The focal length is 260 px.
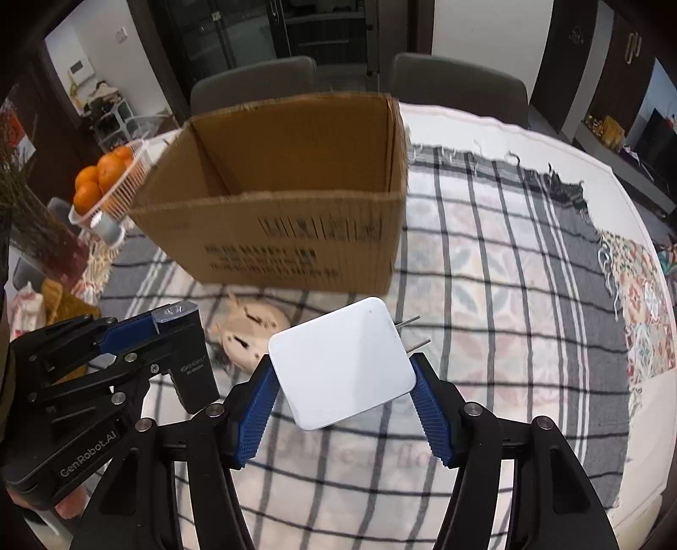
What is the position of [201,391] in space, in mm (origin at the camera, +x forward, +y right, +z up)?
(137, -88, -63)

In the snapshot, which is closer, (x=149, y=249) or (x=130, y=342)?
(x=130, y=342)

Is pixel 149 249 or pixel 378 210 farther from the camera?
pixel 149 249

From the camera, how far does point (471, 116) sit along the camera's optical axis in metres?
0.434

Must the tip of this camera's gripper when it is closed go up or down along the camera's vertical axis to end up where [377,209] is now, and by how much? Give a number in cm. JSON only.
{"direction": "up", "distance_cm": 8.4}

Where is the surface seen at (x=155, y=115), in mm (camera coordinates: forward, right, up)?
(1078, -1234, 1159)

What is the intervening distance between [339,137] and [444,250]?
0.177 meters

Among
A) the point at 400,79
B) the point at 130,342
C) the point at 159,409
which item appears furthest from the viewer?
the point at 400,79

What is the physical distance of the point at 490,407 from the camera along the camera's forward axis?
0.705 ft

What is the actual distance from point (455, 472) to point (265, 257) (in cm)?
27.2

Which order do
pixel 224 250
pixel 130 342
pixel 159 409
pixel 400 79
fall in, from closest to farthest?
pixel 130 342 < pixel 224 250 < pixel 159 409 < pixel 400 79

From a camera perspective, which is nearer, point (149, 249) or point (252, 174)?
point (252, 174)

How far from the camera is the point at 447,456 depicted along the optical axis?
6.2 cm

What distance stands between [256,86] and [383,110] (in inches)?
19.16

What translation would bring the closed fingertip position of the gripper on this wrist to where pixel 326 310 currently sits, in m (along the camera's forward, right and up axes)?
(0.144, -0.018, 0.017)

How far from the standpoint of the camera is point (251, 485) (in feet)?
0.654

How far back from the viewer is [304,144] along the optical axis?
25.7 centimetres

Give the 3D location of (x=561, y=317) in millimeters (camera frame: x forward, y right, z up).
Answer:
(243, 277, -32)

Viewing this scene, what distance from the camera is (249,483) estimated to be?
0.200 metres

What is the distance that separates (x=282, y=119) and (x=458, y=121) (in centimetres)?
40.9

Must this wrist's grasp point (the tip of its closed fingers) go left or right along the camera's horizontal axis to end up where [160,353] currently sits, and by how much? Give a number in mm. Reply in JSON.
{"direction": "left", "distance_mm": 92}

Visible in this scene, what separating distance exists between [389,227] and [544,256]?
277mm

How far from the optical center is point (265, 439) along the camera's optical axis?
22.0 centimetres

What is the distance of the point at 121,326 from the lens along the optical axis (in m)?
0.108

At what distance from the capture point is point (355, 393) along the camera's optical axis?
3.81 inches

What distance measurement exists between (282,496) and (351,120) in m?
0.383

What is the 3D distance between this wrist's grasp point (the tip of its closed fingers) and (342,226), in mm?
85
